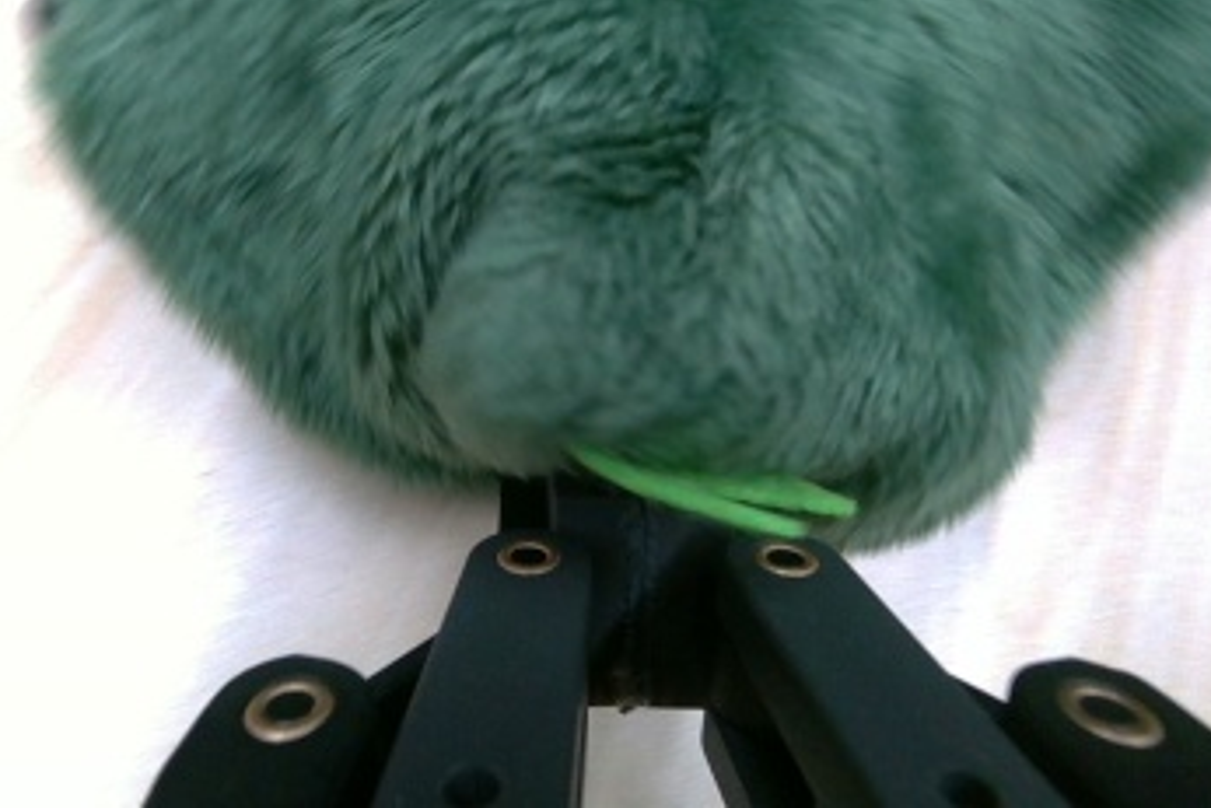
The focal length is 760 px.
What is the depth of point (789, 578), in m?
0.069
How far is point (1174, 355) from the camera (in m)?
0.135
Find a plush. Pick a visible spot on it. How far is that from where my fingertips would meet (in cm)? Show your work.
Where the fingertips would meet: pixel (607, 438), depth: about 11.4 cm
Plush: pixel (680, 222), depth: about 7.1 cm
Forward = object depth - fingertip depth = 7.1 - 11.4 = -4.3 cm
Right of the fingertips: about 0.3 cm
Down from the fingertips: about -2.3 cm
Distance = sqrt(forward^2 + right^2 + down^2) = sqrt((-4.3)^2 + 0.3^2 + (-2.3)^2) = 4.9 cm
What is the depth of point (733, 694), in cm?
7.3
